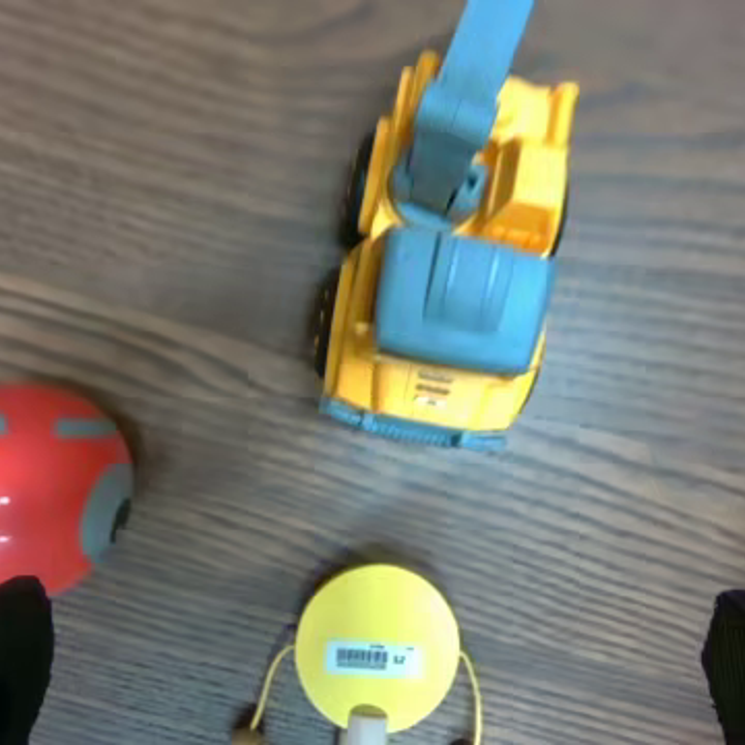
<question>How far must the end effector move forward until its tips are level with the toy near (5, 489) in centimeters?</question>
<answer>The toy near (5, 489): 5.4 cm.</answer>
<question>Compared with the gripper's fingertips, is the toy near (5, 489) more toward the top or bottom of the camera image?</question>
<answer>The toy near (5, 489) is nearer the top of the camera image than the gripper's fingertips.</answer>
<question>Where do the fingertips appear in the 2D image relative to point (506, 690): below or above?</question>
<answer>In the 2D image, the fingertips are above point (506, 690).</answer>
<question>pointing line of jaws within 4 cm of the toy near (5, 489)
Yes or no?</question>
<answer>No</answer>
